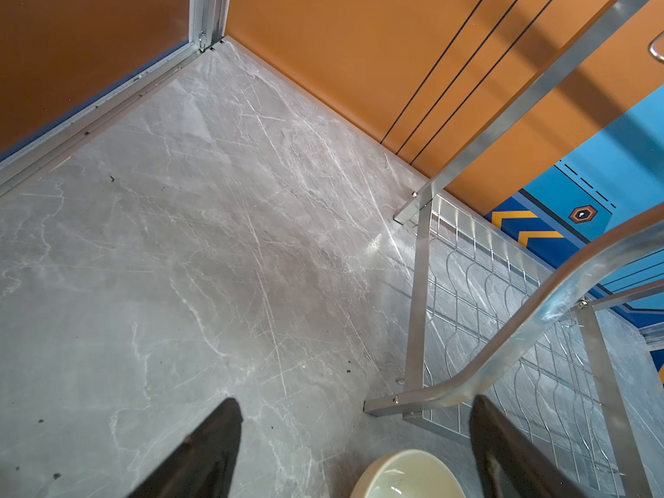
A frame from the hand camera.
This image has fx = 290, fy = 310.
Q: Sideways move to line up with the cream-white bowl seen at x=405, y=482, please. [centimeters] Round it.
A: Around 4cm to the right.
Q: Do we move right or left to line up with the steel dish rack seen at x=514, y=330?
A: From what I can see, right.
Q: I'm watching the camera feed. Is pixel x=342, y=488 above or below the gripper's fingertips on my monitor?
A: Pixel x=342, y=488 appears below the gripper's fingertips in the camera image.
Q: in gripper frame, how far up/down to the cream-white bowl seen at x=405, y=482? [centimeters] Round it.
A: The gripper should go 21cm down.
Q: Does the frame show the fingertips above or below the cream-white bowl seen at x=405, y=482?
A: In the frame, the fingertips are above the cream-white bowl seen at x=405, y=482.
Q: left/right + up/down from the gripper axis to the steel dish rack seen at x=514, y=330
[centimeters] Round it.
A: It's 10cm to the right and 4cm down in the gripper's frame.
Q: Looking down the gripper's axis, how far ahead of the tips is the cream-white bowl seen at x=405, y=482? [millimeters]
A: Approximately 84mm.
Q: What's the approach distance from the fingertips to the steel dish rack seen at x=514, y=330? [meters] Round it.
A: 0.08m along the approach axis.
